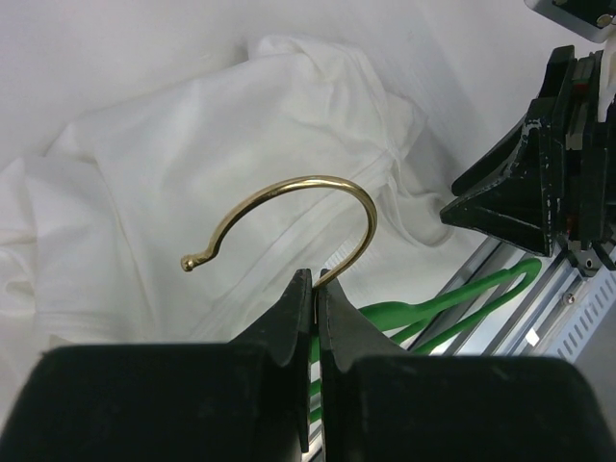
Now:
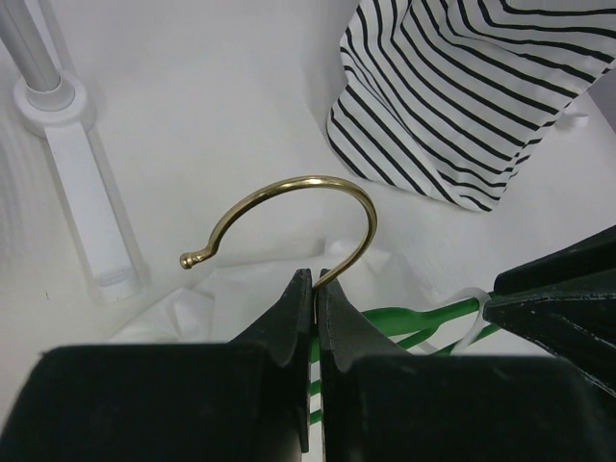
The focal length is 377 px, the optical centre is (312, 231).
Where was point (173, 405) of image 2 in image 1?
on the gripper
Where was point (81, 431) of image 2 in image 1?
on the gripper
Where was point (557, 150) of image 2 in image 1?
out of view
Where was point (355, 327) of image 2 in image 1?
on the gripper
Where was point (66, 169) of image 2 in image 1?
out of view
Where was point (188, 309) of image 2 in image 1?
[41, 183]
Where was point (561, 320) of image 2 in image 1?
moved
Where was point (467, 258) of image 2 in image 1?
[443, 54]
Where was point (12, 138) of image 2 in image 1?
out of view
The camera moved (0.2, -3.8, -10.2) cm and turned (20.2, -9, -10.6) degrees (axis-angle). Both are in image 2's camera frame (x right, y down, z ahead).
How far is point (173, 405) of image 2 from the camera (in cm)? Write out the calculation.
In image 1: it moves with the camera, so can't triangulate
Depth by eye ≈ 3.1 cm
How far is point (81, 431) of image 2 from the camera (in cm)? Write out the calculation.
In image 1: it moves with the camera, so can't triangulate
Depth by eye ≈ 3.0 cm
